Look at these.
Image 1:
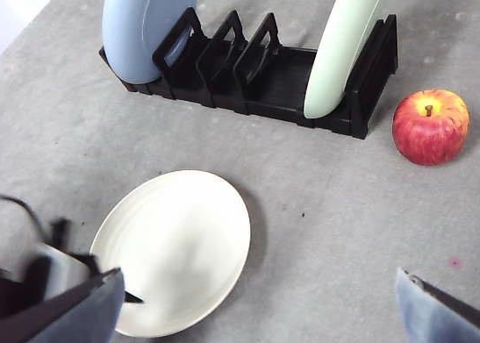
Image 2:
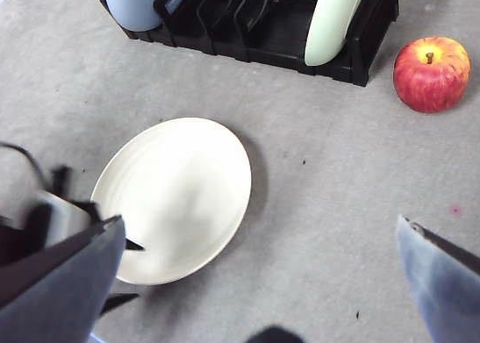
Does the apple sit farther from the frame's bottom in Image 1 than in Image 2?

No.

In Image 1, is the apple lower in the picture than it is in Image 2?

Yes.

